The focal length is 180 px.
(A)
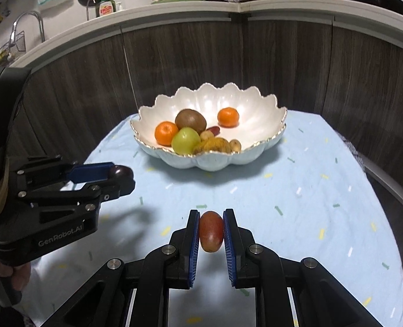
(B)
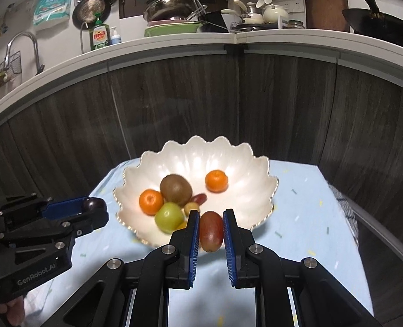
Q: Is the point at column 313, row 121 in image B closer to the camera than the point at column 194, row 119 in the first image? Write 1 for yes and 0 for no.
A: 0
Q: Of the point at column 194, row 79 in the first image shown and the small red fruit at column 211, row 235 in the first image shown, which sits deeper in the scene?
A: the point at column 194, row 79 in the first image shown
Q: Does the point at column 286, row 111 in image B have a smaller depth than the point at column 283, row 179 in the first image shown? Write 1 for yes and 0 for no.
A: 0
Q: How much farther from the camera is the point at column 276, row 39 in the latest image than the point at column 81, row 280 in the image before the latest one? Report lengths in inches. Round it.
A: 9 inches
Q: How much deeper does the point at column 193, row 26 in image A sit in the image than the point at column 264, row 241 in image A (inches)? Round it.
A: roughly 12 inches
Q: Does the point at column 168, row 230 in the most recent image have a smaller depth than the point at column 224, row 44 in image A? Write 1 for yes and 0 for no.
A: 1
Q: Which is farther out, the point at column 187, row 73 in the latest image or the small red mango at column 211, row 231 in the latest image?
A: the point at column 187, row 73 in the latest image
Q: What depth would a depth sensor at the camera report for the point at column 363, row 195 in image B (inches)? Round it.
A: roughly 12 inches
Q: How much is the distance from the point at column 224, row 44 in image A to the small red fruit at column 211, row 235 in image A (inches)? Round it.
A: roughly 27 inches
